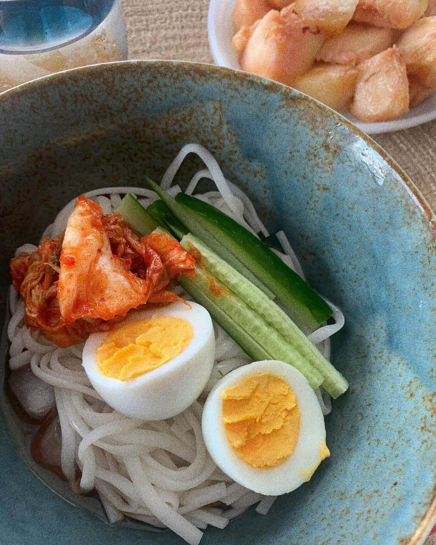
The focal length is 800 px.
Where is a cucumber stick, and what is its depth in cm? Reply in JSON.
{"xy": [267, 313], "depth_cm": 34.1}
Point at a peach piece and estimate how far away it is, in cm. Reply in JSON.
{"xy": [281, 46], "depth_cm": 40.6}
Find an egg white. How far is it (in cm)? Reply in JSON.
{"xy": [303, 447], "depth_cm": 31.9}
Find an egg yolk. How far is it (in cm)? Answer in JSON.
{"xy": [261, 420], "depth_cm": 31.8}
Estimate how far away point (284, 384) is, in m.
0.32
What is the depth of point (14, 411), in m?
0.35
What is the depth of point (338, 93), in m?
0.42
